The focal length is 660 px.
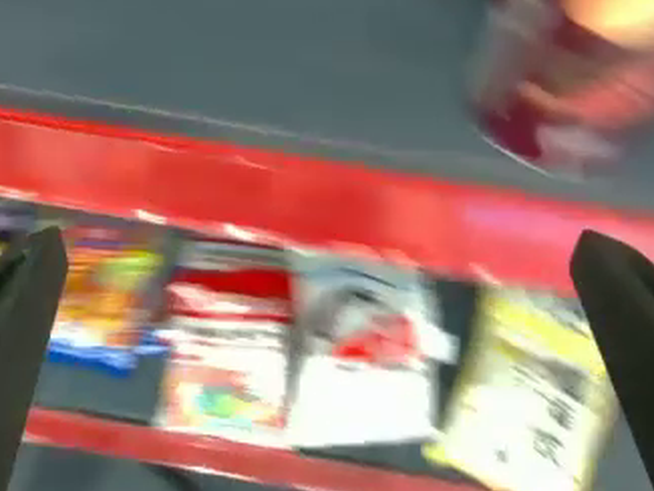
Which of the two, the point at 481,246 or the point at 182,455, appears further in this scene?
the point at 182,455

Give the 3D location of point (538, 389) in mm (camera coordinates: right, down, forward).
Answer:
(203, 141, 663)

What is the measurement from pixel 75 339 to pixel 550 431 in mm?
458

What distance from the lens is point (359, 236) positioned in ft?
0.938

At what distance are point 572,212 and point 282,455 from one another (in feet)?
1.404

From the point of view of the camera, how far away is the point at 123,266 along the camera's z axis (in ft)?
2.174

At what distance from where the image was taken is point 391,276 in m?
0.677

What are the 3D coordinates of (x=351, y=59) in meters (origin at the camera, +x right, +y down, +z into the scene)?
(0.010, -0.082, 0.303)

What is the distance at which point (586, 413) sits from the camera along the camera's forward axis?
0.659 meters

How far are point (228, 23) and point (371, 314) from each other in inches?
15.67

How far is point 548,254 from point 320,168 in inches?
4.00

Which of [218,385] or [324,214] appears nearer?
[324,214]

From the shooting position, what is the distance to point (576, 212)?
0.276 m

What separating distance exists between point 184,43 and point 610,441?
22.97 inches

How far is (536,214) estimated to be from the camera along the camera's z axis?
277mm

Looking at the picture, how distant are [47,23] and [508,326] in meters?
0.545

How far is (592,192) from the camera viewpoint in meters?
0.277

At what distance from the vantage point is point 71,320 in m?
0.622

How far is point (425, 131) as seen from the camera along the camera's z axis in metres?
0.282

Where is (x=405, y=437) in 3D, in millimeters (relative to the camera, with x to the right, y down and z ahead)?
(73, 184, 634)

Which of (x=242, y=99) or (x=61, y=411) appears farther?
(x=61, y=411)
